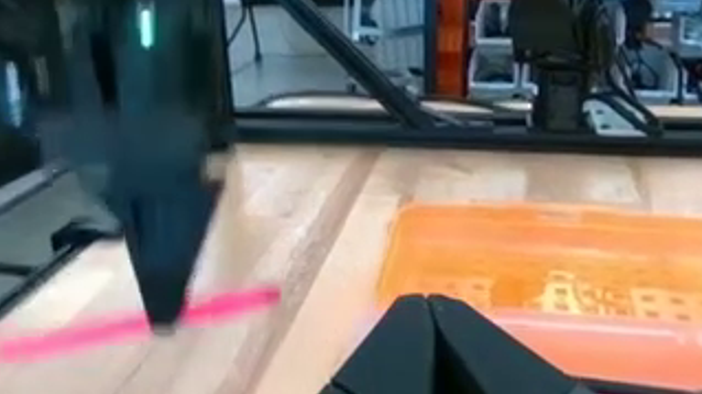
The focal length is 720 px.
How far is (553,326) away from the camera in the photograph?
0.39m

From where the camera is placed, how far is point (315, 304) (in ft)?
1.46

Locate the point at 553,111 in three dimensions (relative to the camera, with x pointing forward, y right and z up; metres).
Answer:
(0.688, 0.196, 0.083)

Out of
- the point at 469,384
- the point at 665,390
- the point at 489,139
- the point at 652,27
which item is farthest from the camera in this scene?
the point at 652,27

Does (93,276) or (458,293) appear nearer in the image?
(458,293)

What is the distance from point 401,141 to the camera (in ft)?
2.35

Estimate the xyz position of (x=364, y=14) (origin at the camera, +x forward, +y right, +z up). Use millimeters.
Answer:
(2959, 56, 755)

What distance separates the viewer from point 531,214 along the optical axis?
54.1cm

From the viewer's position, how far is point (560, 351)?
0.38 metres

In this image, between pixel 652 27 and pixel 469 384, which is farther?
pixel 652 27

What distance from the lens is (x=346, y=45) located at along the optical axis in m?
0.69

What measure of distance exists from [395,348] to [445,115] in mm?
662

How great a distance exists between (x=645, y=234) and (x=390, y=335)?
0.46m

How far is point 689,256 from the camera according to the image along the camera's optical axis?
1.557 feet

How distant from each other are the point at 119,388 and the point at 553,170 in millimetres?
424

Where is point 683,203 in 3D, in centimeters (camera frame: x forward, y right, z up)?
(56.3, 26.4, -0.5)

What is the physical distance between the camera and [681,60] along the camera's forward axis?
80.99 inches

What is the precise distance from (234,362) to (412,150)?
36.8cm

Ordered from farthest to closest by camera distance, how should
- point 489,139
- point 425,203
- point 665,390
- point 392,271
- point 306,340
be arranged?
point 489,139
point 425,203
point 392,271
point 306,340
point 665,390

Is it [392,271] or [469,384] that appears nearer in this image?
[469,384]

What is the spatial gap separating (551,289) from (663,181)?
230mm

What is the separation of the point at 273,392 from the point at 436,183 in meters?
0.31

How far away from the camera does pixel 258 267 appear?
0.49m
